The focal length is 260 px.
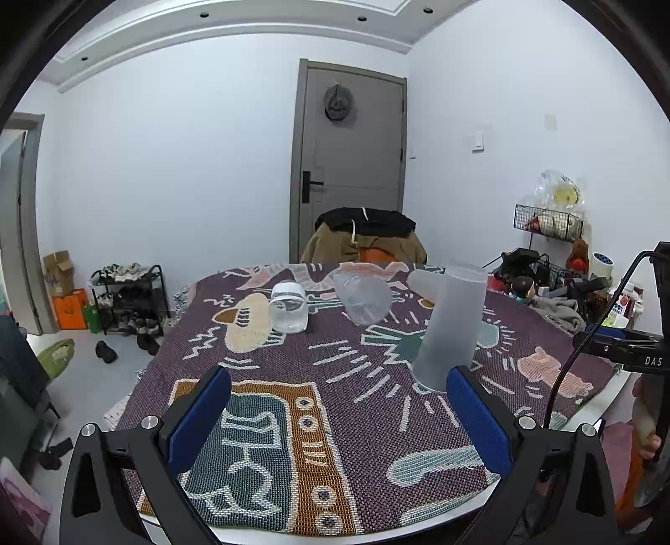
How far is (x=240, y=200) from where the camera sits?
1.66 m

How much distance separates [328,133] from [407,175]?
0.69m

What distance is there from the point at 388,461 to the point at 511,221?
1.17 meters

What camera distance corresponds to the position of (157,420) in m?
0.06

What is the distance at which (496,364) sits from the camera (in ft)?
1.10

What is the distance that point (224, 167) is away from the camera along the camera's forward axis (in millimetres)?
1548

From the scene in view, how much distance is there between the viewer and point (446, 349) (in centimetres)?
28.0

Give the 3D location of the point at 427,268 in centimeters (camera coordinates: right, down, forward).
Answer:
(27.0, -6.7, 73.6)

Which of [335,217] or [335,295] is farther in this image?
[335,217]

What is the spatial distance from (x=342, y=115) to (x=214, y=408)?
1.96 meters

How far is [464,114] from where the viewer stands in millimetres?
1095

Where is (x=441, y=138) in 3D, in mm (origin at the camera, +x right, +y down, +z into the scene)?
(671, -985, 1353)

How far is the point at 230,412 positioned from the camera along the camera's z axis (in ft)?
0.79

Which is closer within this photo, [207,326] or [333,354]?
[333,354]

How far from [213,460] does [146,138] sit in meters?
2.14

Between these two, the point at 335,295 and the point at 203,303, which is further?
the point at 335,295

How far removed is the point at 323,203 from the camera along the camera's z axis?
1.82 meters
